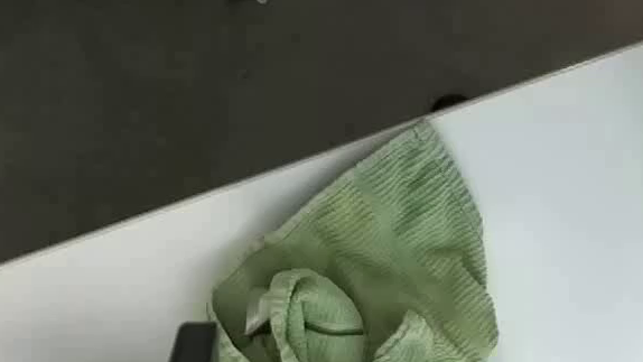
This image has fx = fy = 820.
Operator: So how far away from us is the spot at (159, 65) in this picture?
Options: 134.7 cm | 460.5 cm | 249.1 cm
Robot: 134.7 cm
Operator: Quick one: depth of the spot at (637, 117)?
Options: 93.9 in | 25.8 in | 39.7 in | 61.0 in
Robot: 25.8 in
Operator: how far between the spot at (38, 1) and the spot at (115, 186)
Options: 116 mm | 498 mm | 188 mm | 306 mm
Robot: 306 mm
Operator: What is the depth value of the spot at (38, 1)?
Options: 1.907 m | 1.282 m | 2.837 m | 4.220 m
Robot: 1.282 m
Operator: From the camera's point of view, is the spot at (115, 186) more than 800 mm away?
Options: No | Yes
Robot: Yes
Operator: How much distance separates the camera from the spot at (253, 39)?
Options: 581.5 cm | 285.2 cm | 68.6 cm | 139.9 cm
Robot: 139.9 cm
